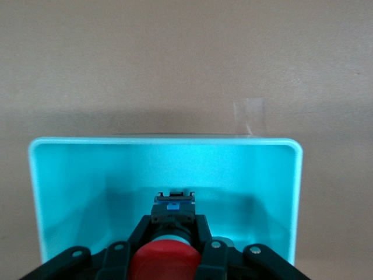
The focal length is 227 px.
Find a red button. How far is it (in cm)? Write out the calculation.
Location: (164, 265)
Endpoints: (132, 259), (201, 259)
Apparent size = 201 - 132 = 69 px
Actual size ≈ 3.2 cm
Depth = focal length * actual size / apparent size = 227 * 3.2 / 69 = 10.5 cm
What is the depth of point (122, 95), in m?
0.180
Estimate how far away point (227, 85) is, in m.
0.174
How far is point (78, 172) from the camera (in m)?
0.152
